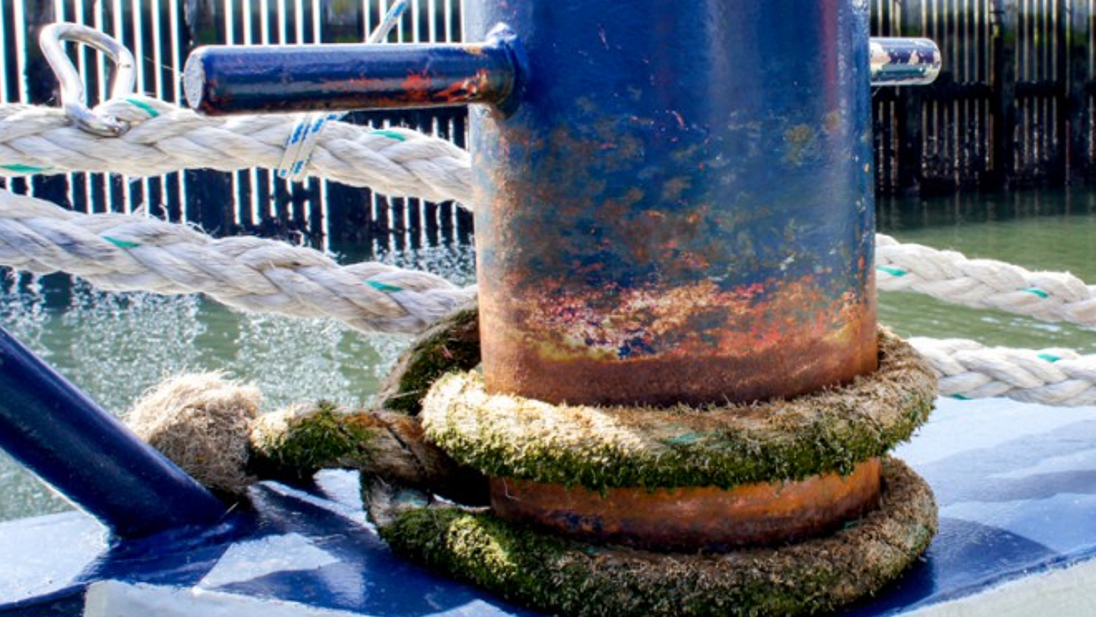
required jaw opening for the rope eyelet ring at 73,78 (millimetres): 53
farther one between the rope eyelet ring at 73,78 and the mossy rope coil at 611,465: rope eyelet ring
